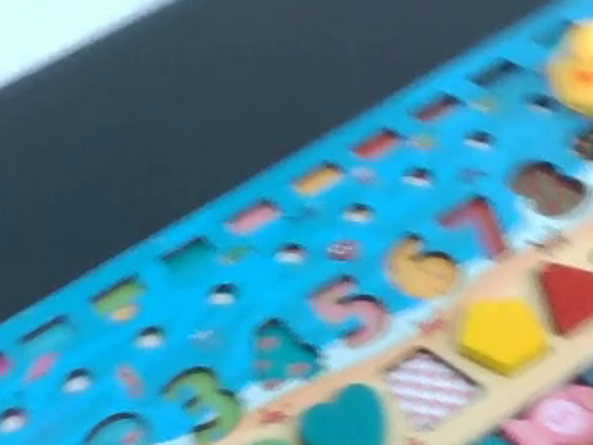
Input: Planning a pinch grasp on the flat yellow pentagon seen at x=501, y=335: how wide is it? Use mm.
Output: 36 millimeters.
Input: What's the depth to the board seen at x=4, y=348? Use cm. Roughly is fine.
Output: 53 centimeters.
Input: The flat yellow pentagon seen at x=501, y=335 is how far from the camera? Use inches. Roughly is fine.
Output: 19 inches.
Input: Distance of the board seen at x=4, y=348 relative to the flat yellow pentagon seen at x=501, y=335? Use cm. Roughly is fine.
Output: 22 centimeters.
